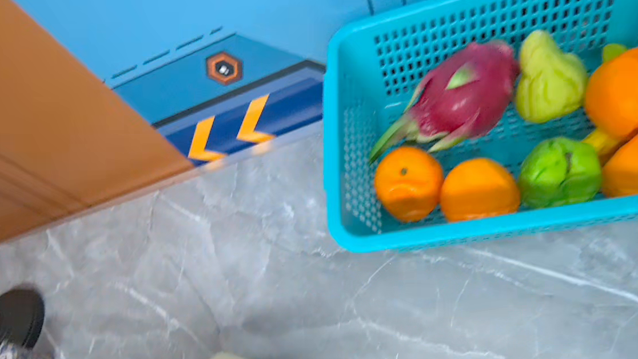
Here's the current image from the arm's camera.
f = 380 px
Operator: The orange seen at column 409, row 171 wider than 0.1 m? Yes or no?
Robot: No.
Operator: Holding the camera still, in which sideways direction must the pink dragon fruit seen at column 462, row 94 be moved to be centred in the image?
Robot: left
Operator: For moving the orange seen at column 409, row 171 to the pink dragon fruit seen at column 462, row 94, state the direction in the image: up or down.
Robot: up
